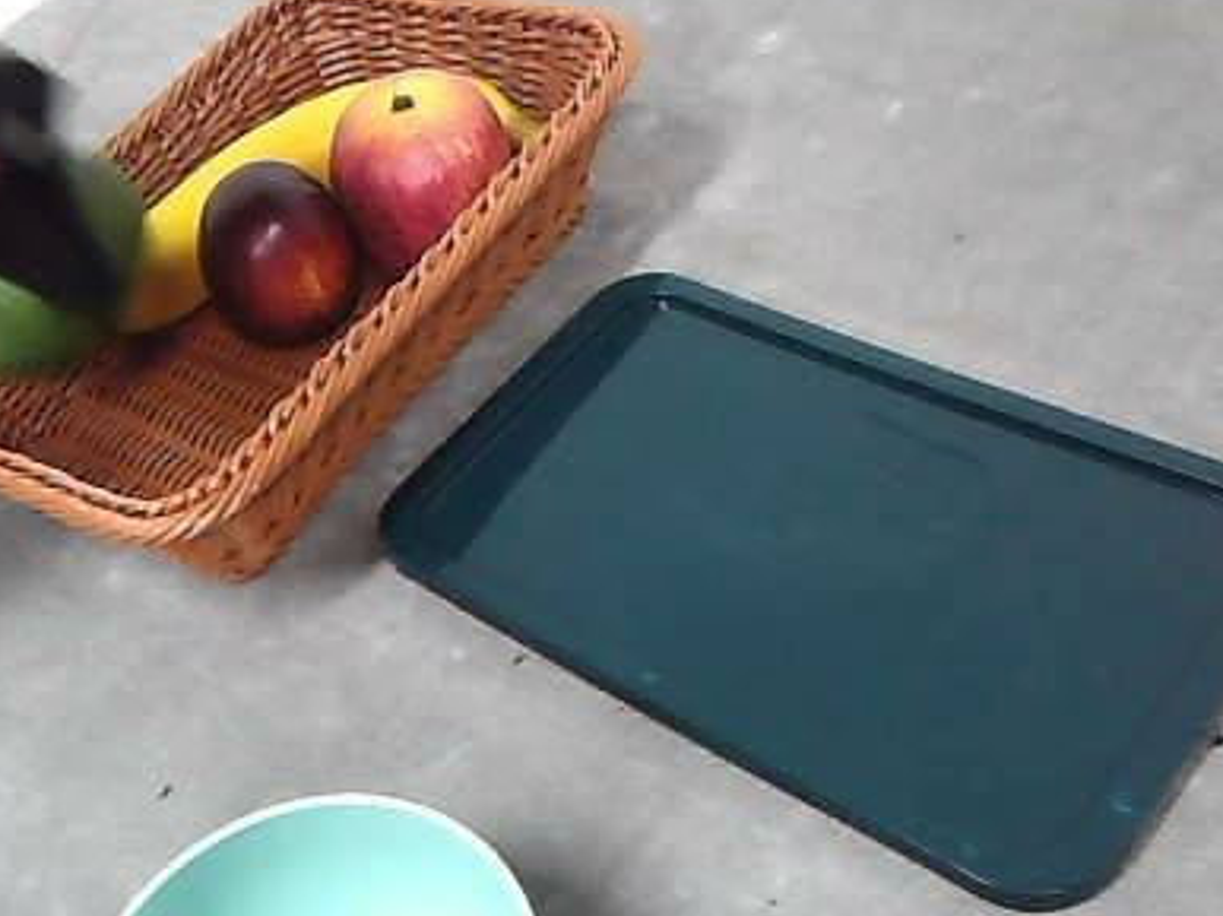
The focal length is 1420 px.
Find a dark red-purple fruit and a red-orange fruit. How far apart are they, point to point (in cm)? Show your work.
Dark red-purple fruit: pixel (277, 251), depth: about 52.4 cm
Red-orange fruit: pixel (416, 163), depth: about 51.8 cm
Difference in the image plane: about 6.0 cm
Depth difference = 52.4 - 51.8 = 0.6 cm
Total distance = sqrt(difference in the image plane^2 + depth difference^2) = sqrt(6.0^2 + 0.6^2) = 6.0 cm
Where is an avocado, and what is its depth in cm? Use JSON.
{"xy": [23, 321], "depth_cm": 52.3}
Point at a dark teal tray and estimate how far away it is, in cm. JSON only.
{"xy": [853, 572], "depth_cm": 44.7}
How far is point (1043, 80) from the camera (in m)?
0.577
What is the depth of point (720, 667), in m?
0.437
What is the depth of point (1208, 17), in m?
0.576
